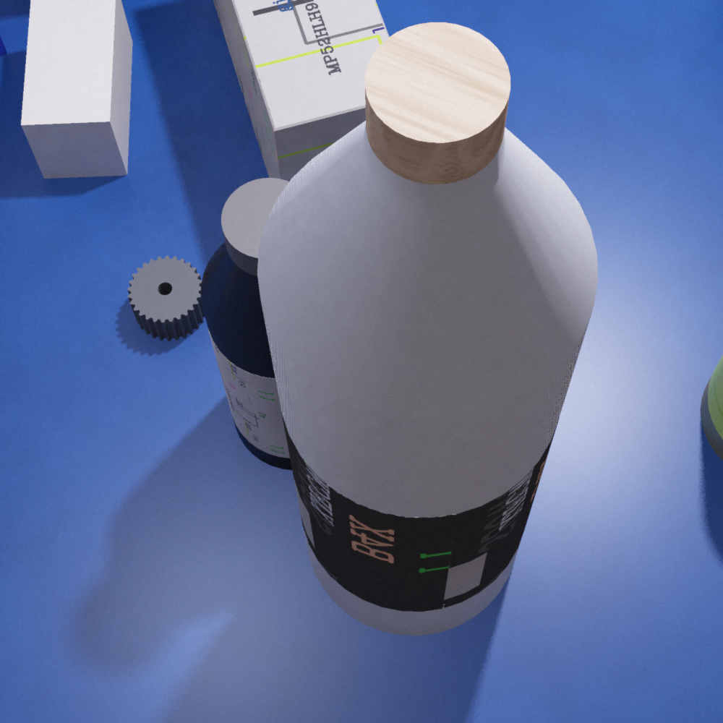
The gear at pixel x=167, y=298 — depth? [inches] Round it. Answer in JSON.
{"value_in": 23}
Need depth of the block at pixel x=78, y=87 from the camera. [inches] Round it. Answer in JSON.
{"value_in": 24}
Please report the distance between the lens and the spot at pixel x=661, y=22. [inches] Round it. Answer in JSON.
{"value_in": 26}
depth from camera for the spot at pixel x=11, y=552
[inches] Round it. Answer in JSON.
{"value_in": 22}
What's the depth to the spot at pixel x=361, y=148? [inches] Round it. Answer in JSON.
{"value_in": 12}
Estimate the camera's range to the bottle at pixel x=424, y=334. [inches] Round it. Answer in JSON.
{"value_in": 12}
